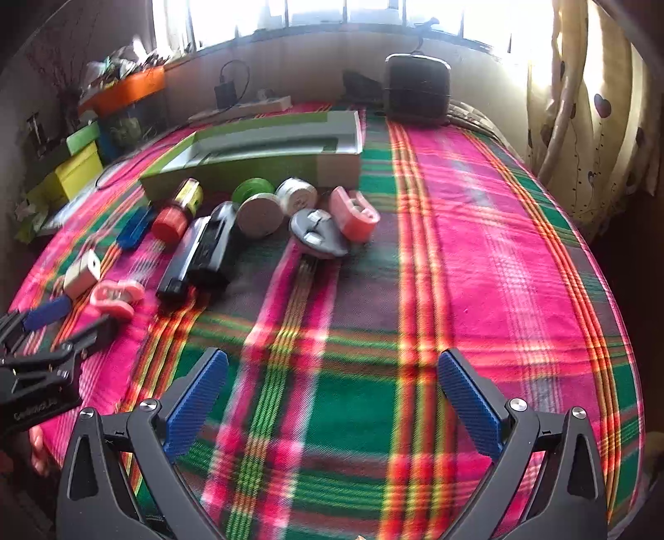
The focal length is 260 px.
Which is nearer in depth, the point at (307, 367) or the point at (382, 493)? point at (382, 493)
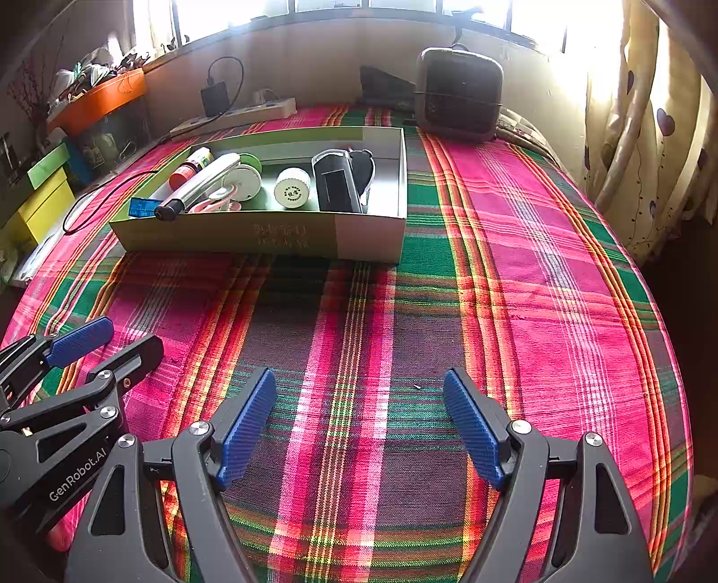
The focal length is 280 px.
Which is nearer in depth, the point at (533, 149) or the point at (437, 417)? point at (437, 417)
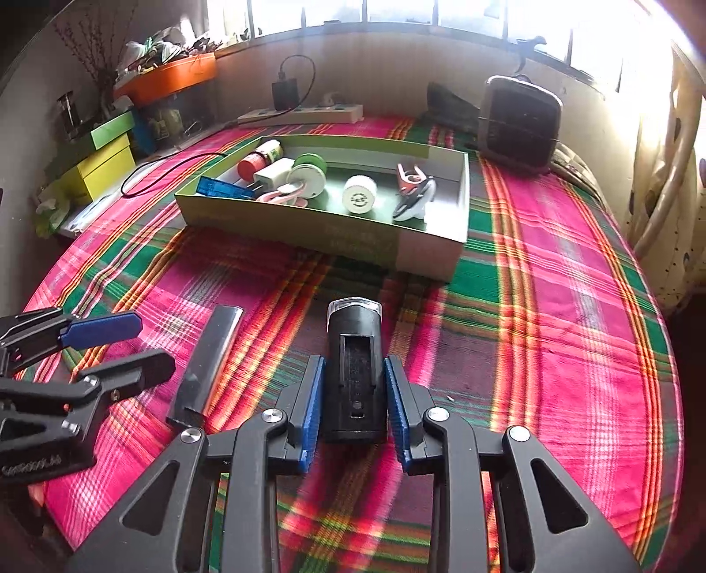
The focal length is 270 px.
Which is nearer in depth, the point at (137, 435) or the point at (572, 339)? point at (137, 435)
